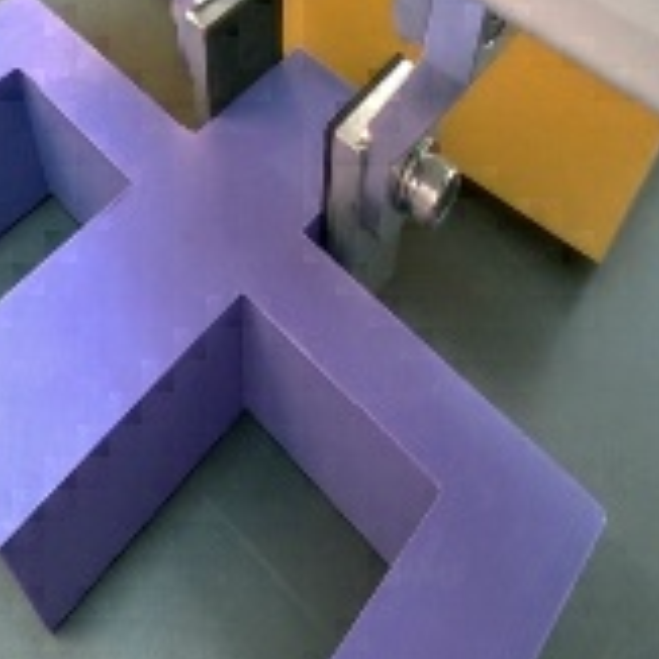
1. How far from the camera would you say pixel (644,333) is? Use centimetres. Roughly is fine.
16 cm
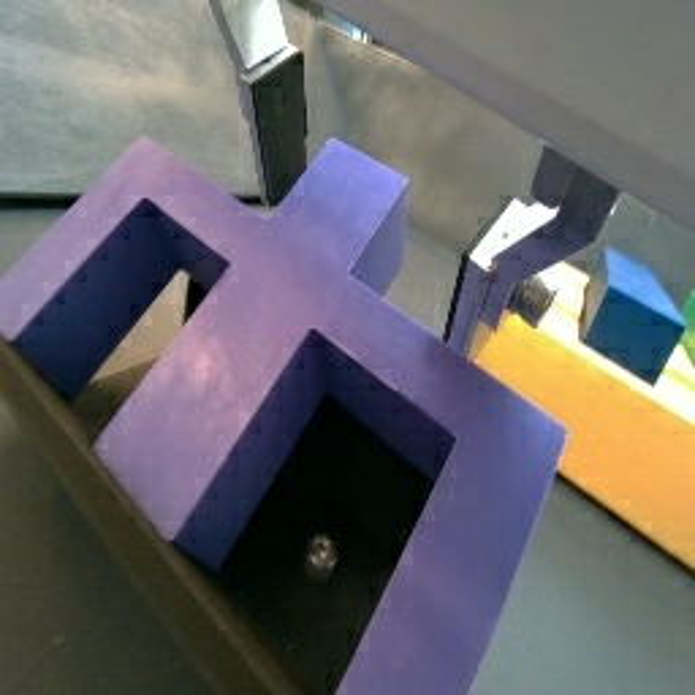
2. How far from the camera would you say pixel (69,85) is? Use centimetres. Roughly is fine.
28 cm
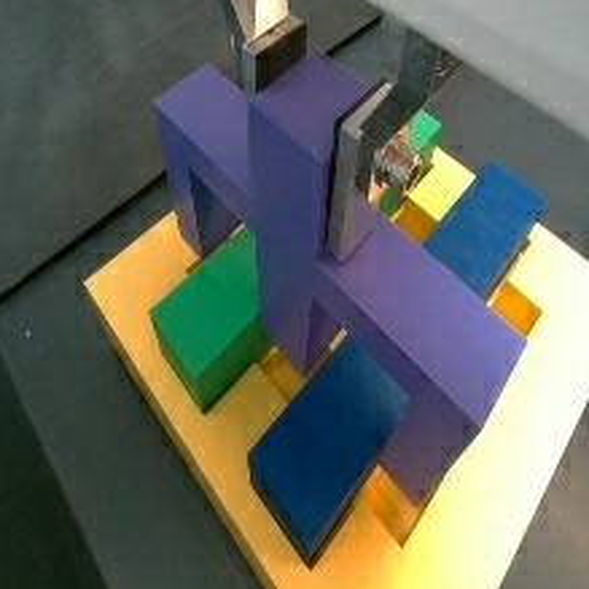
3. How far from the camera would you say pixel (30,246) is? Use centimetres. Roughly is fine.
30 cm
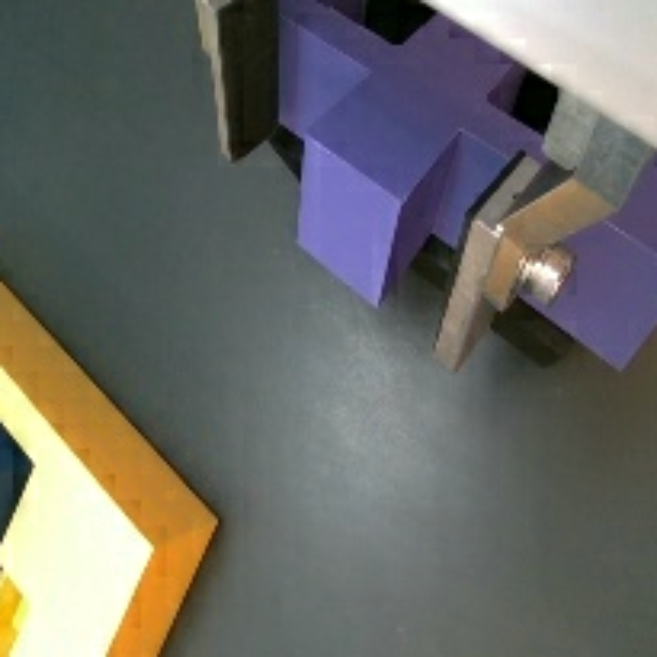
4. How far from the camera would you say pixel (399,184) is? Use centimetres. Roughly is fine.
13 cm
